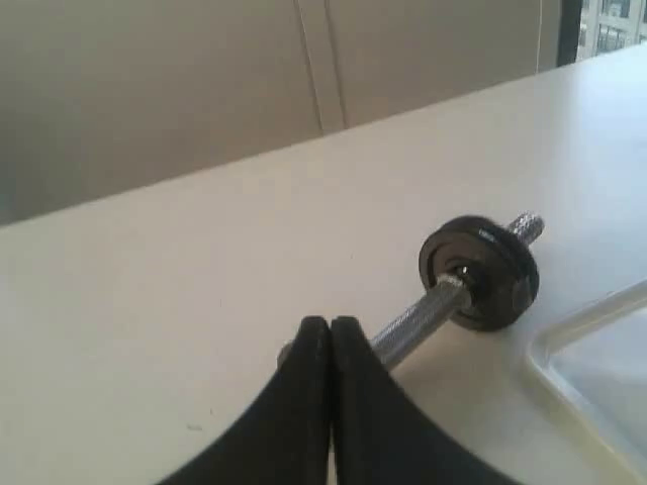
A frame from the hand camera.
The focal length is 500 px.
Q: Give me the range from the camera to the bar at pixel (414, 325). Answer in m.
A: 0.33 meters from the camera.
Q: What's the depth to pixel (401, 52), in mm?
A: 1028 millimeters from the camera.
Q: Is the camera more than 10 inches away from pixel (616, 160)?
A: yes
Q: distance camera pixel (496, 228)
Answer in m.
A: I'd estimate 0.36 meters.
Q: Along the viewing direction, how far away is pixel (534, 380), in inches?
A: Depth: 13 inches.
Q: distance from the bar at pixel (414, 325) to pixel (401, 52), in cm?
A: About 82 centimeters.
